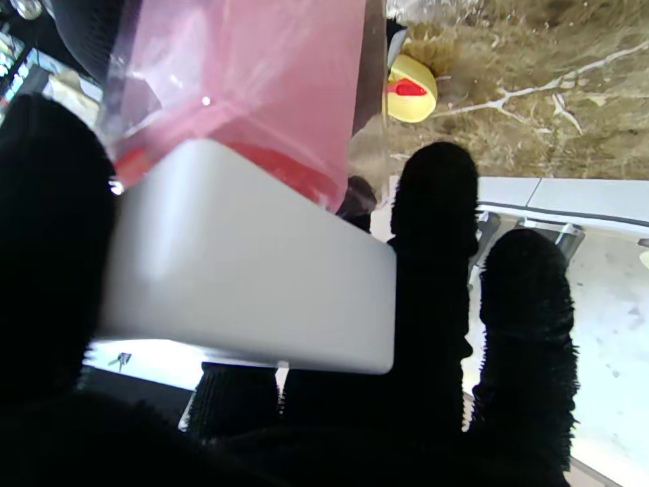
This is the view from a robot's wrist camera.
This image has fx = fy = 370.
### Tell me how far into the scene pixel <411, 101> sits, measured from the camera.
47.0 cm

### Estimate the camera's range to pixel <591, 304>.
52.8 cm

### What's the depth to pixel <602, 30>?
31.6 cm

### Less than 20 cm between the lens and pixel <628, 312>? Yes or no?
no

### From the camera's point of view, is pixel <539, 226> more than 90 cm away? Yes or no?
no

